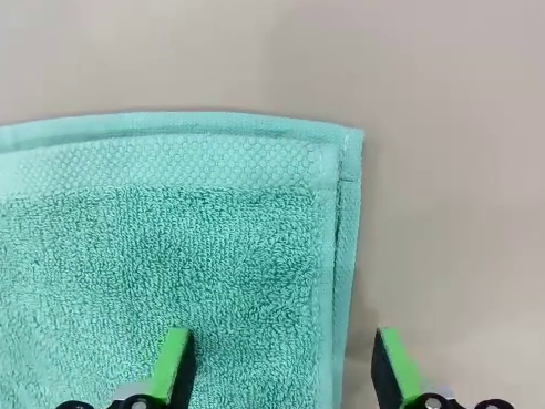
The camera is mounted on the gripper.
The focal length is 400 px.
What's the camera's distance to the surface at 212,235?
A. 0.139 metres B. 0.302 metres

A

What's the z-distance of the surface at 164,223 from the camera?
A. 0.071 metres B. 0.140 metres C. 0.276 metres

B

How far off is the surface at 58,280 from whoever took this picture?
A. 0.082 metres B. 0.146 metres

B

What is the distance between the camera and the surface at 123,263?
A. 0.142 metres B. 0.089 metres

A

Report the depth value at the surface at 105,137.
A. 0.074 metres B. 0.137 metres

B

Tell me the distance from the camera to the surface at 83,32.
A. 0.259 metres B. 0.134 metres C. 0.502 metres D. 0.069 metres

B

